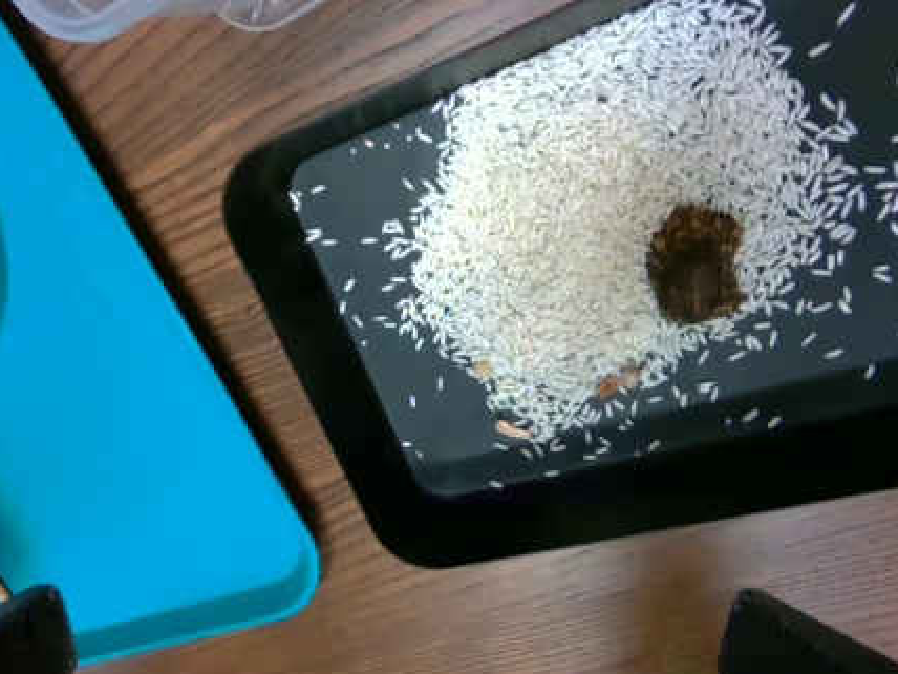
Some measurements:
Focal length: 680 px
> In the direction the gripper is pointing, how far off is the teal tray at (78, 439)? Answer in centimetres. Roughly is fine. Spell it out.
twenty-five centimetres
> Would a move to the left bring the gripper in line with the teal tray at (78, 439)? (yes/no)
yes
